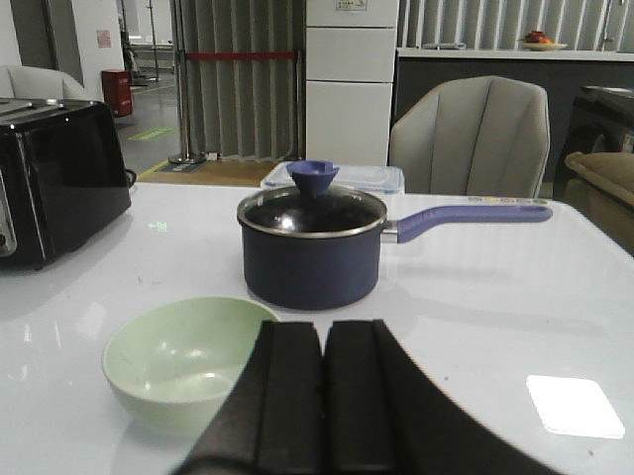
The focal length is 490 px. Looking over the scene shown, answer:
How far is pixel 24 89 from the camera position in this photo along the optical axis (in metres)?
1.612

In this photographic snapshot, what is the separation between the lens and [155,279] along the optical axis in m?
0.586

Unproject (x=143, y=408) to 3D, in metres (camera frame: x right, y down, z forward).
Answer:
(-0.113, 0.120, 0.325)

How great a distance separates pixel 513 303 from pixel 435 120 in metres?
1.132

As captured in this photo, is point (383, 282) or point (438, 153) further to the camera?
point (438, 153)

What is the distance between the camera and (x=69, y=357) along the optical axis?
0.447m

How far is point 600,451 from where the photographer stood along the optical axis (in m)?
0.351

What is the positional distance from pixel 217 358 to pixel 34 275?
0.288 metres

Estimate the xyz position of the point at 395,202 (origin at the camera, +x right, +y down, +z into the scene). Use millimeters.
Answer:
(137, -40, 814)

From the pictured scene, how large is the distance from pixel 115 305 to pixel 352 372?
494 millimetres

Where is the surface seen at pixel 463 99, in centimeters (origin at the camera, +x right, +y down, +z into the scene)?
(47.5, -40.3, 156.1)

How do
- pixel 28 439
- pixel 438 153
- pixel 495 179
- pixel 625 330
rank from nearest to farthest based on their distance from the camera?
pixel 28 439 → pixel 625 330 → pixel 495 179 → pixel 438 153

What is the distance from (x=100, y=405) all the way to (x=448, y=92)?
144.6 centimetres

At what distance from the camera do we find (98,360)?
444mm

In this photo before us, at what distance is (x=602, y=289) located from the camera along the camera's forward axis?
0.580 metres

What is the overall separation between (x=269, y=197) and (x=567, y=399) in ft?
1.179

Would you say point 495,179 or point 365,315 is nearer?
point 365,315

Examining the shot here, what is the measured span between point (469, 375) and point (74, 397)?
33.0 centimetres

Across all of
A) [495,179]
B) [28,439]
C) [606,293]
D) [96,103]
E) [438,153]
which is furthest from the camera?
[438,153]

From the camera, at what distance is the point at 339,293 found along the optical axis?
0.520 m

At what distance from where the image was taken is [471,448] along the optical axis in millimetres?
71

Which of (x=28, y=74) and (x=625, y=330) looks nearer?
(x=625, y=330)

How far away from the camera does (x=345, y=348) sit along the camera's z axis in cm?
10.3
